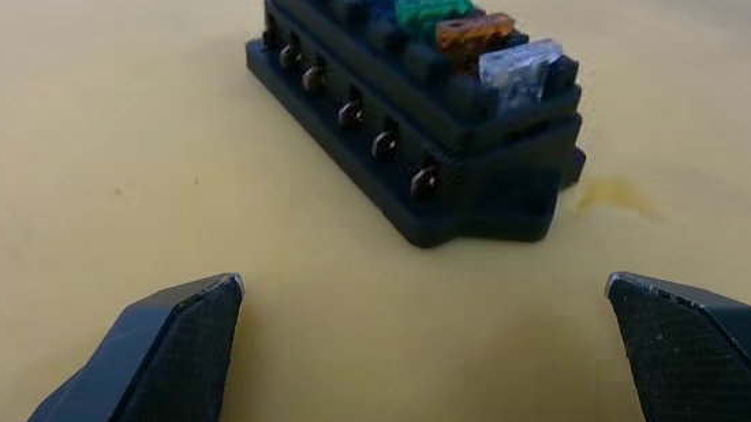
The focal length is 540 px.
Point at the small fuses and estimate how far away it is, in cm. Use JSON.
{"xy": [421, 12], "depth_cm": 12.5}
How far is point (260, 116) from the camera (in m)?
0.156
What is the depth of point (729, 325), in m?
0.071
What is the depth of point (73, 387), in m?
0.061
